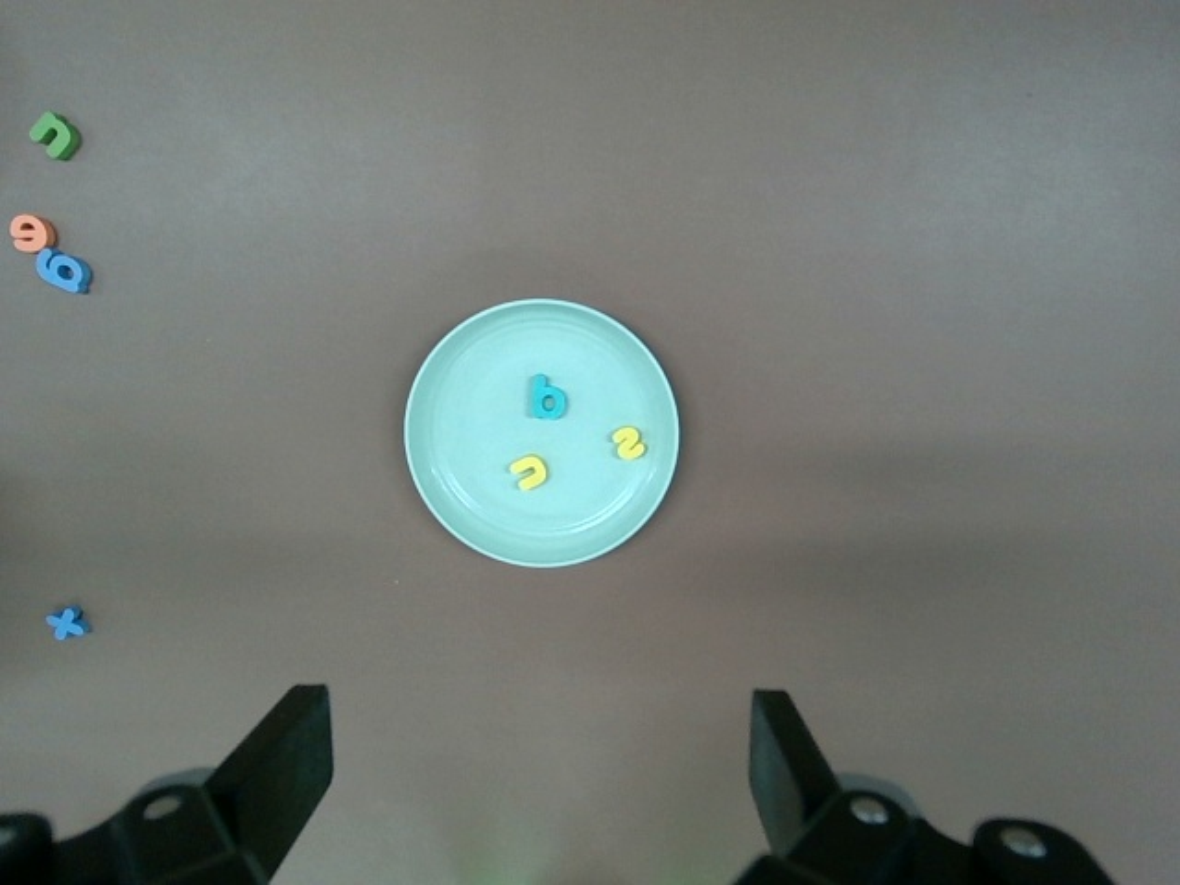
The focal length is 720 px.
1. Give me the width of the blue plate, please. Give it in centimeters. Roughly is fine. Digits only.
20
